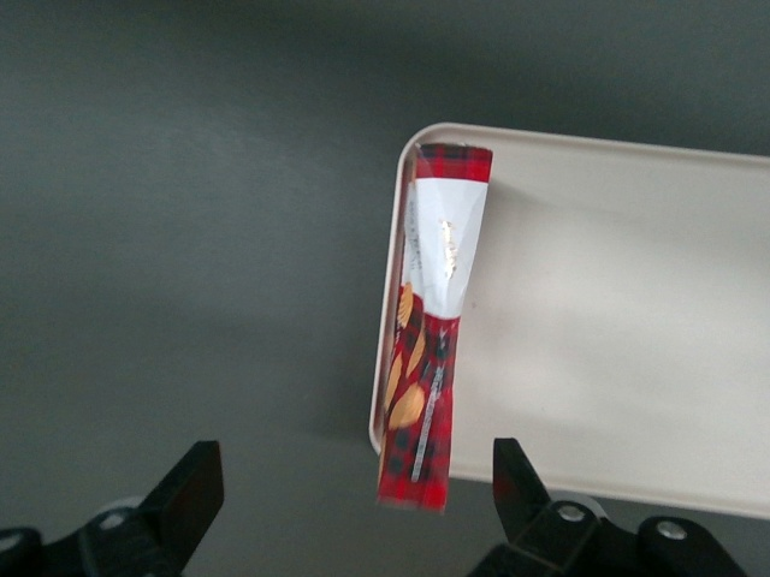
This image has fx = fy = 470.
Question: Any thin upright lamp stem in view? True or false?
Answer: False

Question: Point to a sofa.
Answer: There isn't a sofa in this view.

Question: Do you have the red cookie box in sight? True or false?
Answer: True

